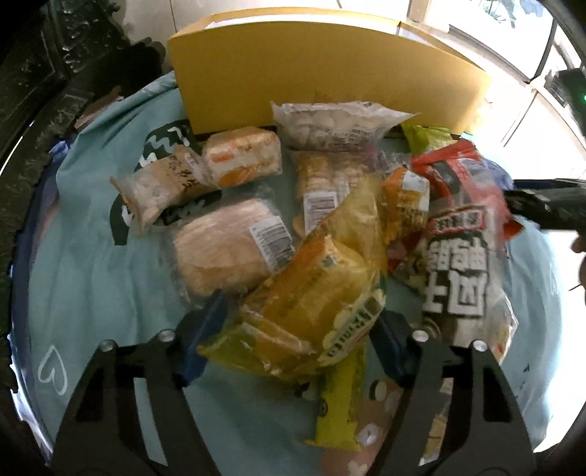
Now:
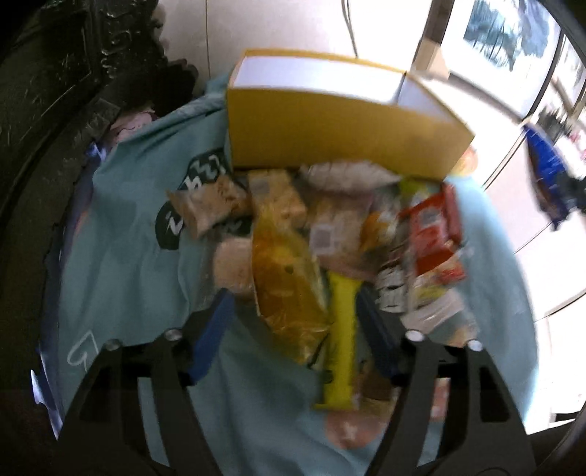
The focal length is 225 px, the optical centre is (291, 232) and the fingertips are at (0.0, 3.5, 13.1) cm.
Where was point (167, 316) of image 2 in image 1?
[118, 324]
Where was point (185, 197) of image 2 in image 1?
[129, 182]
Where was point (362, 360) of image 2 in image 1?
[373, 382]
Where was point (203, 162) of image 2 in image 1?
[160, 136]
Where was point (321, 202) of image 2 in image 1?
[312, 162]
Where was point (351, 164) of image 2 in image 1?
[341, 103]
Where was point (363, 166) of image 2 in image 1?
[359, 105]
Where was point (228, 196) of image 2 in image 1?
[182, 172]
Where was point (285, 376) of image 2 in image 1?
[269, 408]
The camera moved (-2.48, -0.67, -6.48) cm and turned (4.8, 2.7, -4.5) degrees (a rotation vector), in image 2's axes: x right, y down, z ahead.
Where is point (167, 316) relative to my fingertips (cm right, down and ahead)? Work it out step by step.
Match in image 1: (118, 324)
Lens distortion: too large to triangulate
Depth by eye ~ 17.1 cm
Right of the camera ~ -11.3 cm
Down from the camera ~ 7.6 cm
Offset = (right, down, depth) - fingertips = (-11.3, 7.6, 17.1) - (0.0, 3.5, 13.1) = (-11.3, 4.1, 4.0) cm
Between the fingers? no
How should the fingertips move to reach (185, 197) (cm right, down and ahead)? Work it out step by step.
Match in image 1: (129, 182)
Lens distortion: too large to triangulate
Depth by eye ~ 19.9 cm
Right of the camera ~ -10.3 cm
Down from the camera ~ -3.4 cm
Offset = (right, down, depth) - fingertips = (-10.3, -3.4, 19.9) - (0.0, 3.5, 13.1) = (-10.3, -6.9, 6.8) cm
Between the fingers? no
